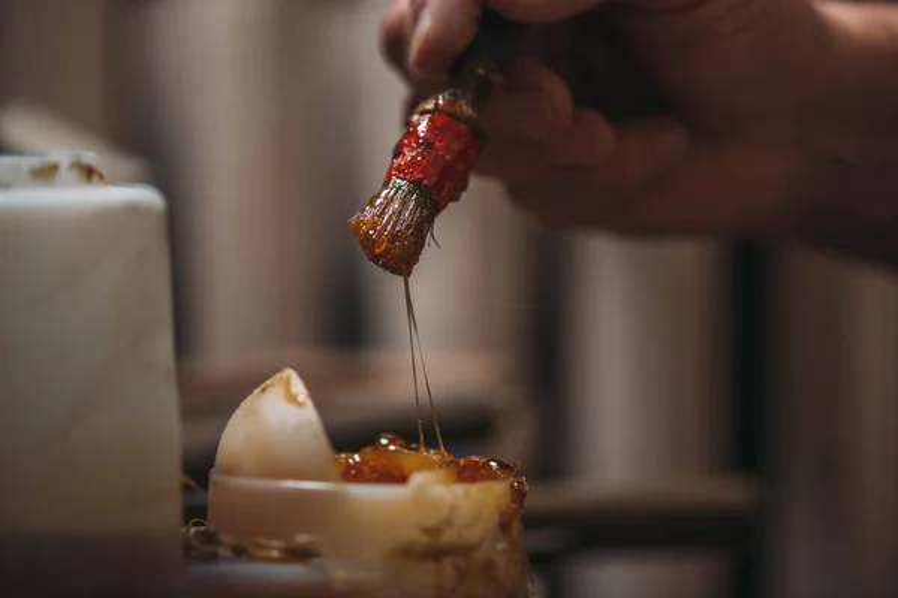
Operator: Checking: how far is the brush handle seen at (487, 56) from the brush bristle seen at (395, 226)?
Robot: 118mm.
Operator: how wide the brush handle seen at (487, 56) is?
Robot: 13mm.
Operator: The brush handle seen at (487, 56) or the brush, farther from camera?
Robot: The brush handle.
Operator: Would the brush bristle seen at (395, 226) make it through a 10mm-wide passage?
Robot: No.
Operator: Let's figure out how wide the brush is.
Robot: 20mm.
